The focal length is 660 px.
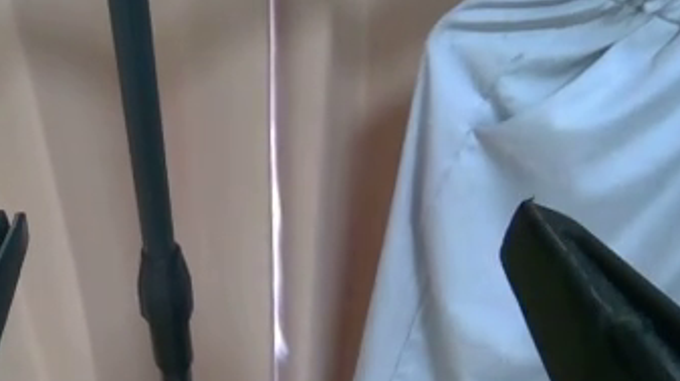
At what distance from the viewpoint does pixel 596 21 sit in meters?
0.373

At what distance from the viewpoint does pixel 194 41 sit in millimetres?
515

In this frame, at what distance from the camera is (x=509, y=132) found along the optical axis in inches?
15.25

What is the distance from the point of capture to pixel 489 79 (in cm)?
37.9

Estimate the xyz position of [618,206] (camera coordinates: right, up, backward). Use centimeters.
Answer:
(15.7, -1.1, -41.4)

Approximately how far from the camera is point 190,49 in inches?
20.34

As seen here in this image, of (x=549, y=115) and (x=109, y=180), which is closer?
(x=549, y=115)

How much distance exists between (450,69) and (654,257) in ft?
0.559

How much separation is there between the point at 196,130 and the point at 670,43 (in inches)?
13.32

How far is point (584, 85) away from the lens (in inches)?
14.99

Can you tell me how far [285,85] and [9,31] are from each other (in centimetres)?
21.8

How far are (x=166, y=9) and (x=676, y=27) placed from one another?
0.326 meters

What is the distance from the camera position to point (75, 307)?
23.96 inches

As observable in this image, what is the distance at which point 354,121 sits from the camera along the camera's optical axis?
1.927 ft

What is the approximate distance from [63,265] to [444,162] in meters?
0.375

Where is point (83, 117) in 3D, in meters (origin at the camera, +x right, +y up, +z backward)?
(-0.215, 0.062, -0.527)

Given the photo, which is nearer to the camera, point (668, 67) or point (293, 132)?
point (668, 67)

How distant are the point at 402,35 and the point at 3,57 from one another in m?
0.319

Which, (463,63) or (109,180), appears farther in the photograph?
(109,180)

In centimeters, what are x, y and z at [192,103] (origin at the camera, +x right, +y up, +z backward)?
(-12.4, 7.2, -54.1)

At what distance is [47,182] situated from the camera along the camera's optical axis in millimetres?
533
